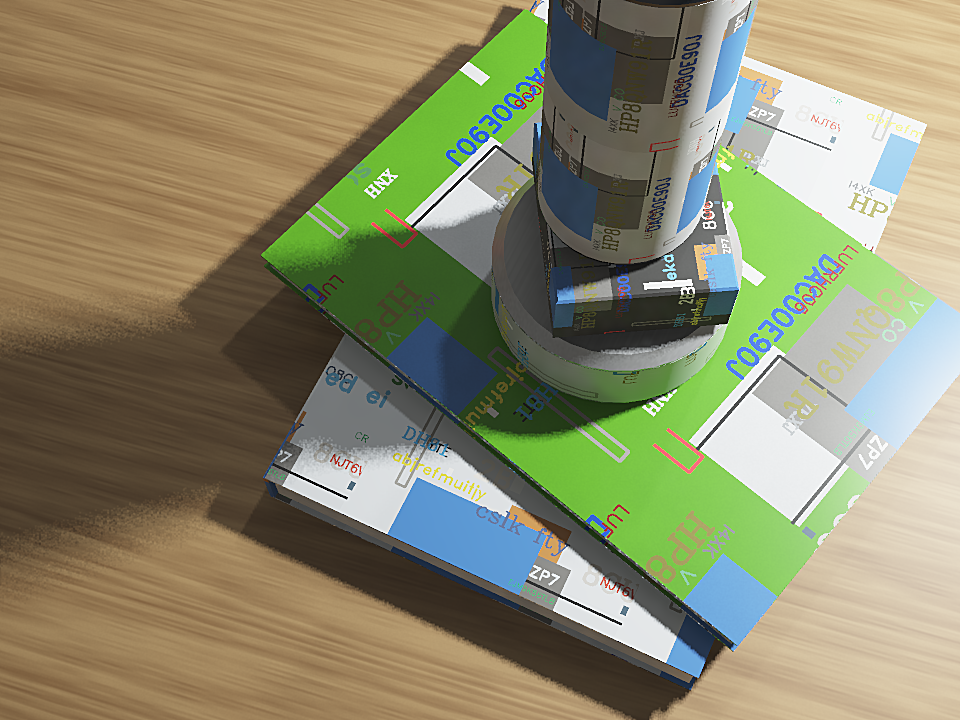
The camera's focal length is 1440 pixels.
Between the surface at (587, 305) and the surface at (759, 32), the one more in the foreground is the surface at (587, 305).
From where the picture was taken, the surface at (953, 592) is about 50cm away.
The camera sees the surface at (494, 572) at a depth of 48cm.
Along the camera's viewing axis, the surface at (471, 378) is 50cm out.
